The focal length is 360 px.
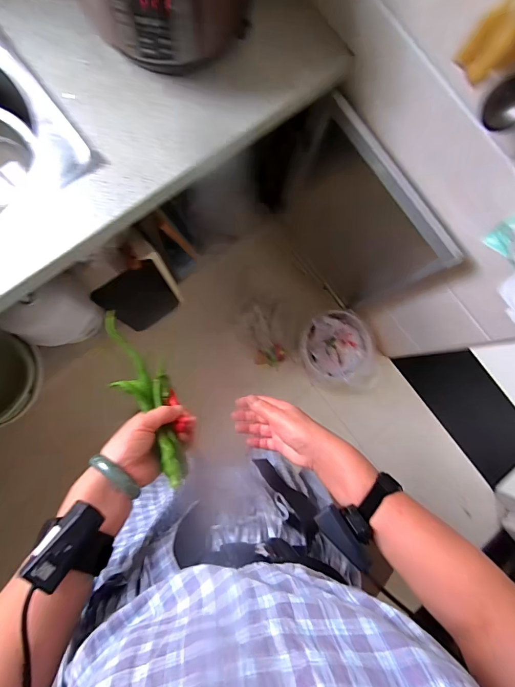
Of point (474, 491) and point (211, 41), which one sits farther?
point (474, 491)

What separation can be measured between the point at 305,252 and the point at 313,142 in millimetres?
476

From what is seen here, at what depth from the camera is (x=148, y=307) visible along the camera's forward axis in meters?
1.18

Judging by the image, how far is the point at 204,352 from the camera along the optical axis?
50.65 inches

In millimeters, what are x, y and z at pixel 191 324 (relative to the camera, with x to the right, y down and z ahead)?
(-232, -66, 1263)

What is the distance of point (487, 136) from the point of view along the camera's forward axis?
53.1cm

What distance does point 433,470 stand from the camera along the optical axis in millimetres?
1344

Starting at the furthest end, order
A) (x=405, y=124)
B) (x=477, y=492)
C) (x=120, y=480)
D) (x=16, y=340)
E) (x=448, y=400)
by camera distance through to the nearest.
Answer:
(x=448, y=400), (x=477, y=492), (x=16, y=340), (x=405, y=124), (x=120, y=480)

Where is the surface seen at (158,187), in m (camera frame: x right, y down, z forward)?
(-0.162, -0.256, 0.589)

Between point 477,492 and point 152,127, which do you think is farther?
point 477,492

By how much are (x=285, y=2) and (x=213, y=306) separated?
81.9 cm

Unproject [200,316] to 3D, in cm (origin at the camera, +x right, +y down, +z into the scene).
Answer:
(-20.1, -9.5, 127.0)

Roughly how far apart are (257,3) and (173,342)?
35.46 inches

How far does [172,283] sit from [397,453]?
3.290 feet

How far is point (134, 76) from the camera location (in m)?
0.60

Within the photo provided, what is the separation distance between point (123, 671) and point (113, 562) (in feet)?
0.74

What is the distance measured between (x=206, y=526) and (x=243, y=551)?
0.185ft

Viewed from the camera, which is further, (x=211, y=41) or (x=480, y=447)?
(x=480, y=447)

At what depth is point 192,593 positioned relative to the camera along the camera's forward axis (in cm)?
29.2

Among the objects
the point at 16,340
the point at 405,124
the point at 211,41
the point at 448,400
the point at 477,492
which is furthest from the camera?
the point at 448,400

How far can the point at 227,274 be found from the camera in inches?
50.28

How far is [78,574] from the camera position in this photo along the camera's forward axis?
13.34 inches

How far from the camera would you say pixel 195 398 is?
1275 millimetres
